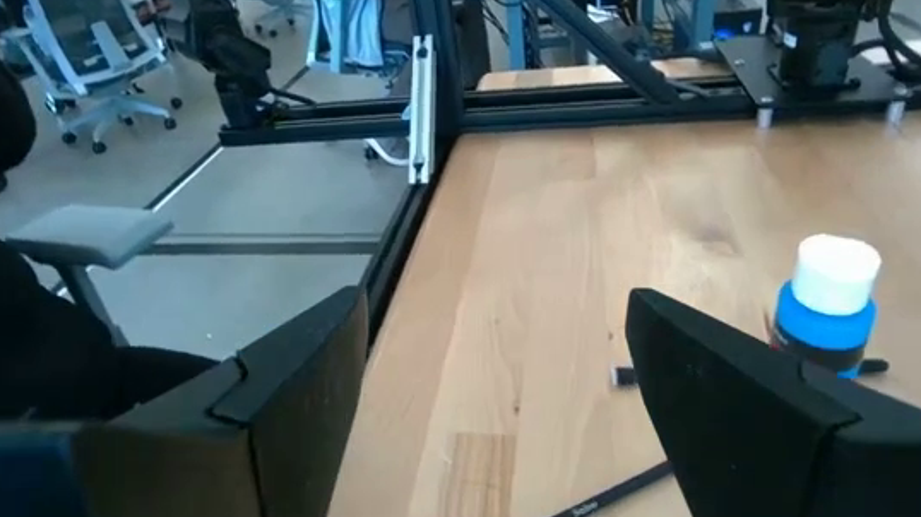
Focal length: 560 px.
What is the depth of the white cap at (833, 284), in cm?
21.8
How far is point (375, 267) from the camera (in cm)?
41.4
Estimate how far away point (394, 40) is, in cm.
222.4
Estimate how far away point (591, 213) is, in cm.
44.1
